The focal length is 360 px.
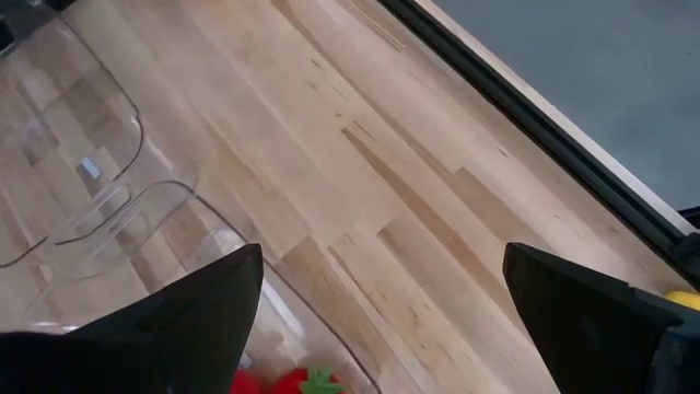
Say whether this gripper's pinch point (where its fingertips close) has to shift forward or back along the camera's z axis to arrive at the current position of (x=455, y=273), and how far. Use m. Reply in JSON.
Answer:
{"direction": "forward", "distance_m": 0.232}

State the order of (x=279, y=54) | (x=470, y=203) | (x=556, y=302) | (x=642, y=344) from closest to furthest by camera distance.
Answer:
1. (x=642, y=344)
2. (x=556, y=302)
3. (x=470, y=203)
4. (x=279, y=54)

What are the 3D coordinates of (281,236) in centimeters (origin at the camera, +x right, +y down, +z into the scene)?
(-7.8, 4.0, 37.1)

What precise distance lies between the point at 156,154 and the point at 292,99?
0.172m

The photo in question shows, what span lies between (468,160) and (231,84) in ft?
0.946

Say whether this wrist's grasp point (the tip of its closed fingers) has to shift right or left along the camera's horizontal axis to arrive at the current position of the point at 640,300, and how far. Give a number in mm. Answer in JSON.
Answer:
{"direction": "right", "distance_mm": 45}

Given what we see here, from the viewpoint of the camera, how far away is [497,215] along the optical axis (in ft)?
1.146

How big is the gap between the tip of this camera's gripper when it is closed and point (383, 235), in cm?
25.0

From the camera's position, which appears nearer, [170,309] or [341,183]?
[170,309]

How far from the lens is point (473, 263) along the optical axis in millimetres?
341

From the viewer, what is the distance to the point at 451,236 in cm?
35.0

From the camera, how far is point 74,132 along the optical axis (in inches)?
17.04

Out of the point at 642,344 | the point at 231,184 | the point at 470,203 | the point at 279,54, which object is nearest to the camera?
the point at 642,344

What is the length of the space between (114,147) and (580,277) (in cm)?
48.9

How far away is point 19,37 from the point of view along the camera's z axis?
0.473 metres

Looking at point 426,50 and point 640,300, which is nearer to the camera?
point 640,300

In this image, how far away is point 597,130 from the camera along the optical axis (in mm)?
1178

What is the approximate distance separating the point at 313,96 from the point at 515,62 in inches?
44.87

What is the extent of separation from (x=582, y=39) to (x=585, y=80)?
0.168 m

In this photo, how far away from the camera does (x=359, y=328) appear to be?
1.114 feet

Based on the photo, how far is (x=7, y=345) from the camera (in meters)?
0.037

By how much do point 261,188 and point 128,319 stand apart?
0.332 meters

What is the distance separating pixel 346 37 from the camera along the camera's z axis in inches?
16.53

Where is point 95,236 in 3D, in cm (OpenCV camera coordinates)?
(-29.4, 4.3, 39.5)

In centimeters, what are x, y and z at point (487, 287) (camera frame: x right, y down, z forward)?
(12.4, 8.3, 33.4)

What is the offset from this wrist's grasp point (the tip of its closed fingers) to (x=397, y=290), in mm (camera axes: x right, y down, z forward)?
(29, 70, 235)

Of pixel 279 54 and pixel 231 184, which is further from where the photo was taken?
pixel 279 54
